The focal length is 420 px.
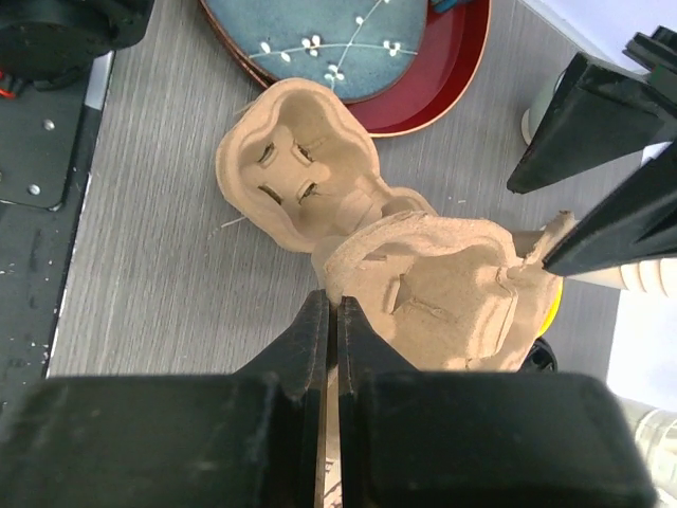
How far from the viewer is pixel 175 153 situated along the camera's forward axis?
0.959 ft

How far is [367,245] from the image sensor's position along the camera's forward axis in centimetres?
13.2

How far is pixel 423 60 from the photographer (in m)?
0.396

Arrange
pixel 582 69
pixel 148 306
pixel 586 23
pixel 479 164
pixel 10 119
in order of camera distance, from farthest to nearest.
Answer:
pixel 586 23
pixel 479 164
pixel 148 306
pixel 10 119
pixel 582 69

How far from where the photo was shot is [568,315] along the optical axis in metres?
0.557

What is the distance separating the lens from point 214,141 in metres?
0.306

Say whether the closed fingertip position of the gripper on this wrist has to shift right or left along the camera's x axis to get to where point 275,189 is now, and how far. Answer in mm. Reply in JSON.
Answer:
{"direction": "left", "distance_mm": 46}

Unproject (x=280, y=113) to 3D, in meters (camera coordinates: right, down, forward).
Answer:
(-0.041, -0.097, 0.288)

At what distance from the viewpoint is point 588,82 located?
8.30 inches

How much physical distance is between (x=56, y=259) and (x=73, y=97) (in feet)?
0.333

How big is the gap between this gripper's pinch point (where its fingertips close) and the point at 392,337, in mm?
86

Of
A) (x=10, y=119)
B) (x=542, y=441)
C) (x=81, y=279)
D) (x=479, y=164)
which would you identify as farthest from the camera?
(x=479, y=164)

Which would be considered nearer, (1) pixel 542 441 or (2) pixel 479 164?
(1) pixel 542 441

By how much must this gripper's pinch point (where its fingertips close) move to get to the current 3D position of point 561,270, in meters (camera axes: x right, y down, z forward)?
(0.107, -0.010, 0.044)

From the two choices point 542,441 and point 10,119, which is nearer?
point 542,441

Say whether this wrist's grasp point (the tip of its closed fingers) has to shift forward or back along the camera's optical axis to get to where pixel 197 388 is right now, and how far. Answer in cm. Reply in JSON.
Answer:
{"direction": "back", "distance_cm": 11.6}

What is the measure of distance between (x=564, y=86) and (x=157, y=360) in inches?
12.28

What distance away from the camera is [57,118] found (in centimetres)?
25.0

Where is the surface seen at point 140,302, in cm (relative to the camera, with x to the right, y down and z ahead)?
(-13.9, 3.4, 28.7)

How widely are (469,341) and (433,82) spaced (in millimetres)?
295

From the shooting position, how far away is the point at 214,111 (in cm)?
30.4

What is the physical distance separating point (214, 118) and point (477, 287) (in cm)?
22.4

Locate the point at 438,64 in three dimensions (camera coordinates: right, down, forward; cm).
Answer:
(9.7, -18.6, 40.5)

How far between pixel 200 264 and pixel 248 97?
0.431 feet

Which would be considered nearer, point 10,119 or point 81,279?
point 10,119

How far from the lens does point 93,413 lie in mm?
32
